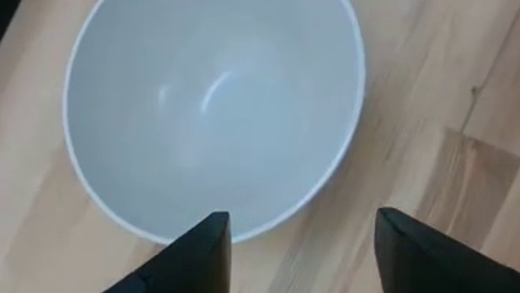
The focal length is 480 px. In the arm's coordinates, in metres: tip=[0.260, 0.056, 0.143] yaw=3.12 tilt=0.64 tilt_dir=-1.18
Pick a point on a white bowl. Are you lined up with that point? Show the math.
White bowl: at (217, 69)
Going straight down, the gripper lands at: (359, 247)
Offset right in the picture ≈ -0.076 m
Offset up in the picture ≈ 0.103 m
Picture right, in the arm's axes = (cos(yaw), sin(yaw)) = (cos(3.12), sin(3.12)) = (-1.000, 0.022)
Picture up, in the arm's axes = (-sin(yaw), cos(yaw)) = (-0.022, -1.000)
Move = offset right * picture right + offset up * picture up = -0.076 * (-1.000, 0.022) + 0.103 * (-0.022, -1.000) = (0.074, -0.105) m
Goal = tip + move = (0.260, 0.056) + (0.074, -0.105) = (0.334, -0.049) m
Distance to move = sqrt(0.074^2 + (-0.105)^2) = 0.128 m
Lined up (within 0.02 m)? 0.128 >= 0.02, so no
